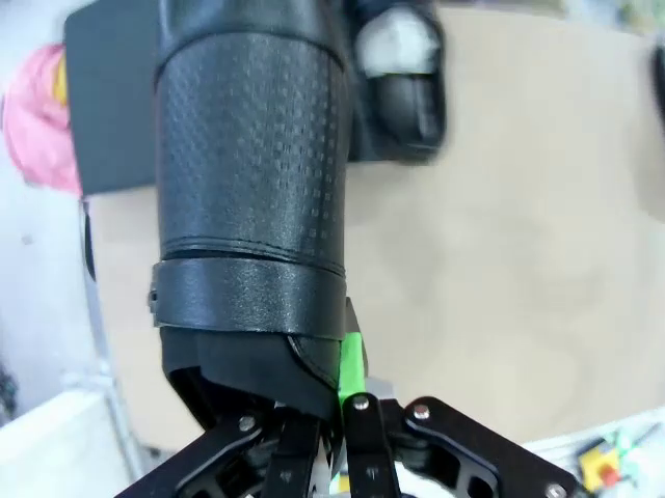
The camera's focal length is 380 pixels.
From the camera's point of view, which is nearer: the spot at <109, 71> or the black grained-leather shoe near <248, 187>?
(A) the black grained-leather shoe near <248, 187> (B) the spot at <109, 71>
A
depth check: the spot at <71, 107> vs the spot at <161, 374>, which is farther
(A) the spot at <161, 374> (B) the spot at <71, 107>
A
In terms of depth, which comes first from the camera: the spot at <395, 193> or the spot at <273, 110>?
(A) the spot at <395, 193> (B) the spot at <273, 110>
B
